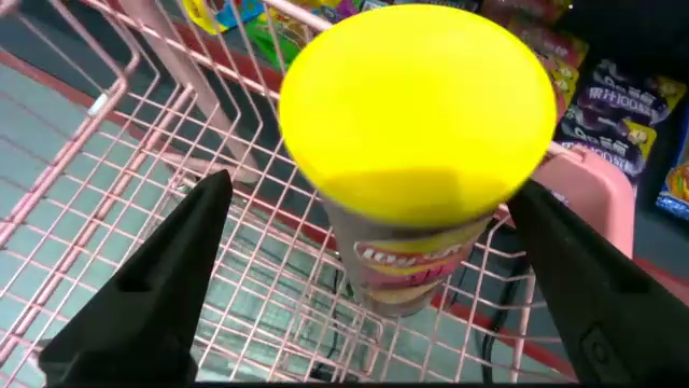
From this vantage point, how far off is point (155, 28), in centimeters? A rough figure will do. 29 cm
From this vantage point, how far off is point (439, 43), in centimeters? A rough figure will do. 9 cm
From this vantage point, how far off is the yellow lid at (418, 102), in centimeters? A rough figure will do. 9 cm
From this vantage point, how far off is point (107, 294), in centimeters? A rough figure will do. 8 cm
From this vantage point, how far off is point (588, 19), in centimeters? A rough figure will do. 48 cm
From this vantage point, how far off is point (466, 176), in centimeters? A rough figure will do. 8 cm
